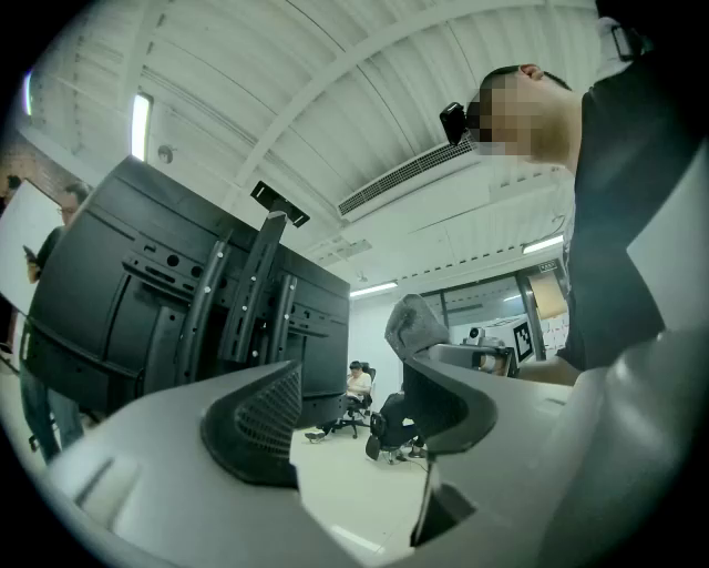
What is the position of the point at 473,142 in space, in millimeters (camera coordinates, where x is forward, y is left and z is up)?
(903, -922, 1064)

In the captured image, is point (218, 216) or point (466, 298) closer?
point (218, 216)

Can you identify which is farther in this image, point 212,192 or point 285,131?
point 212,192

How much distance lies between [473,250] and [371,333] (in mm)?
2804

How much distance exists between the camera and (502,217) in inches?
72.88

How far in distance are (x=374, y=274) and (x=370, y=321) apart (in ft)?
3.96

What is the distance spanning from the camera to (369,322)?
404.4cm

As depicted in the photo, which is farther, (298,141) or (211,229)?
(298,141)

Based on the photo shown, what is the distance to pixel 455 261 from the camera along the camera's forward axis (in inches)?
116.88

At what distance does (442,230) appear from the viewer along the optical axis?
2228mm

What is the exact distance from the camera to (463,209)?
1.50 m

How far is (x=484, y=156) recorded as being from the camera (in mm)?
973

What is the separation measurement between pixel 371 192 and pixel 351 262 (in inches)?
63.09

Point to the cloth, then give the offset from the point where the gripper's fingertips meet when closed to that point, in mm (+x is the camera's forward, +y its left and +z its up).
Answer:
[417, 323], offset (90, -72, 0)

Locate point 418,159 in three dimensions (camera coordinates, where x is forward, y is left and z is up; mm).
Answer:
(1153, -530, 1000)

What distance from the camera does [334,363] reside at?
0.72 meters

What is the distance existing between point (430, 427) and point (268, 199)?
787 mm

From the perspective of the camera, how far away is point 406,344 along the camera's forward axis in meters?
0.20
